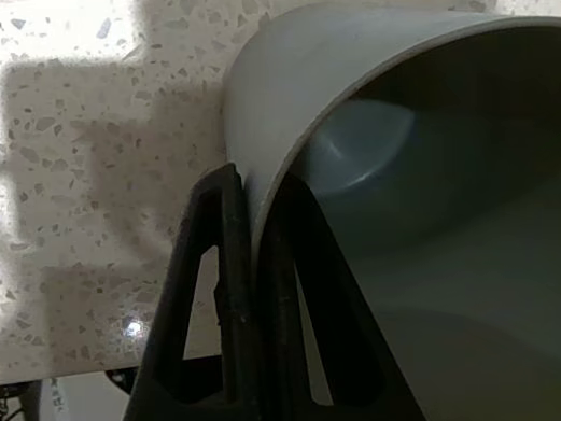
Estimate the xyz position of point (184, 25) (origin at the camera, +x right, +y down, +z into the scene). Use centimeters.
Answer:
(-2.9, -5.4, 20.5)

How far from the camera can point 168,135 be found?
21.6 cm

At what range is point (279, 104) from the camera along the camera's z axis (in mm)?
136

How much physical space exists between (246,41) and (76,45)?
0.05m

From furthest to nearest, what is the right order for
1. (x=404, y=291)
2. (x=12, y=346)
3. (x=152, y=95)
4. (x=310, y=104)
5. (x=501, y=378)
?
1. (x=12, y=346)
2. (x=152, y=95)
3. (x=404, y=291)
4. (x=501, y=378)
5. (x=310, y=104)

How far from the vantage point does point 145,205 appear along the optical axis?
22.3 cm

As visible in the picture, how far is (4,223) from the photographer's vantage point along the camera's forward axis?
0.704 feet

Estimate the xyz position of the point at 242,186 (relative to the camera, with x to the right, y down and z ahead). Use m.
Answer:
(-0.007, -0.004, 0.132)

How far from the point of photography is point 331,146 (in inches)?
8.66

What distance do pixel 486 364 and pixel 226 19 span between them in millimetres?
118

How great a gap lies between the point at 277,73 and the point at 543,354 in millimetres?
83

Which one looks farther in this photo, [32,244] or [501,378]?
[32,244]

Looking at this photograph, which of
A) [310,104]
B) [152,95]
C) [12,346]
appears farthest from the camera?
[12,346]

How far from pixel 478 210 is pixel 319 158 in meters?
0.05

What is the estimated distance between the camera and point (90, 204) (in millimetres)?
219

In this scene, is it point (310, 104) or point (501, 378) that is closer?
point (310, 104)

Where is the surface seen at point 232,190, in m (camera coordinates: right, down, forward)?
(-0.009, -0.004, 0.126)

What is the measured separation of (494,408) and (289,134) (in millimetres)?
76

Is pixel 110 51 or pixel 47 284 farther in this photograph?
pixel 47 284

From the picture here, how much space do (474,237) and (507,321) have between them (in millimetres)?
27

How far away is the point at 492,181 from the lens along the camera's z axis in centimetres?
18.8

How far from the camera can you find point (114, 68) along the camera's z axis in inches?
8.05

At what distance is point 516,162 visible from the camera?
0.595ft
